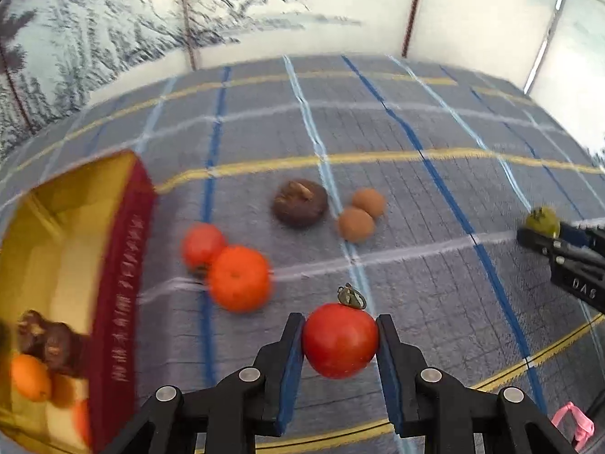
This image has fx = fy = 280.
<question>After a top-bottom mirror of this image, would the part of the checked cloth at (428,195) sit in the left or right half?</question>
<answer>right</answer>
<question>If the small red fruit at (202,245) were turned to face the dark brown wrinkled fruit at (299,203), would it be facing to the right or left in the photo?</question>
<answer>right</answer>
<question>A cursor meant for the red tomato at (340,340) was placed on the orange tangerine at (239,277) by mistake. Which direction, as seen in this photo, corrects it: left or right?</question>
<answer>right</answer>
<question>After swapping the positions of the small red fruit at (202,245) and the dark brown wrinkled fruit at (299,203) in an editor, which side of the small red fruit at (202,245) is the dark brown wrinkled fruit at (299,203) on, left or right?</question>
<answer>left</answer>
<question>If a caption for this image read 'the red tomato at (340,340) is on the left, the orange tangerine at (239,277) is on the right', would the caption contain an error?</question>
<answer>yes</answer>
